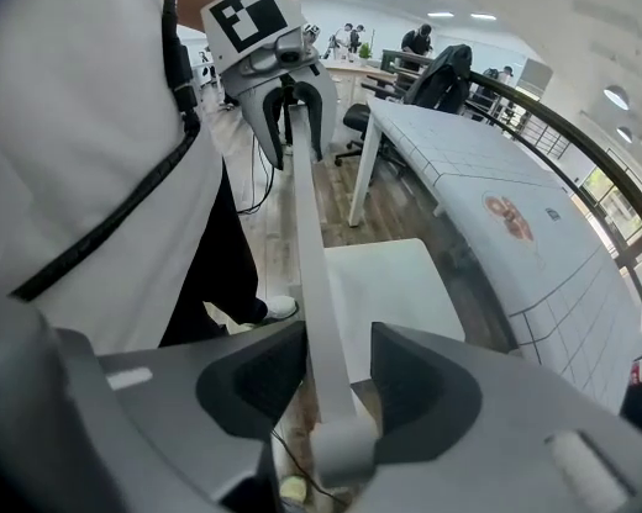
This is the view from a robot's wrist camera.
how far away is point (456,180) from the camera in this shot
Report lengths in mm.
321 mm

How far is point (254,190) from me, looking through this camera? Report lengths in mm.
1391 mm

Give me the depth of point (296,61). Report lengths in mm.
131 mm

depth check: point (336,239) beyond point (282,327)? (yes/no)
Yes

